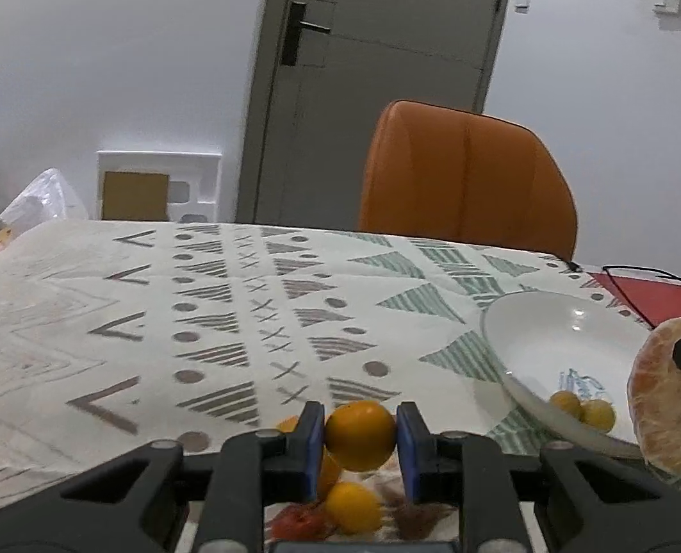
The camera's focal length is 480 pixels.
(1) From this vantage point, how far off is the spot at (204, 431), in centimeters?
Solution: 25 cm
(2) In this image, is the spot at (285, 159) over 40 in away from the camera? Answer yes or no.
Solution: Yes
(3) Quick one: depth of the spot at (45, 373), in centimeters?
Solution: 26 cm
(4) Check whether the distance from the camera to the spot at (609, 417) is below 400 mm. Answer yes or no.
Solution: Yes
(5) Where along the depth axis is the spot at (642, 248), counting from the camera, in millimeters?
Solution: 1017 mm
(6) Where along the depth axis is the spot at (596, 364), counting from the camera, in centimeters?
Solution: 37 cm
